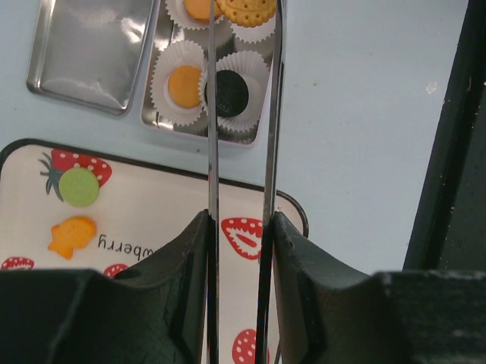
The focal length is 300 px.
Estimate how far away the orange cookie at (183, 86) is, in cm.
30.7
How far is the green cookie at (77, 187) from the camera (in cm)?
33.8
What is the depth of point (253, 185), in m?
0.314
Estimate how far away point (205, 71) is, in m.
0.300
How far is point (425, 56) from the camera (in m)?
0.306
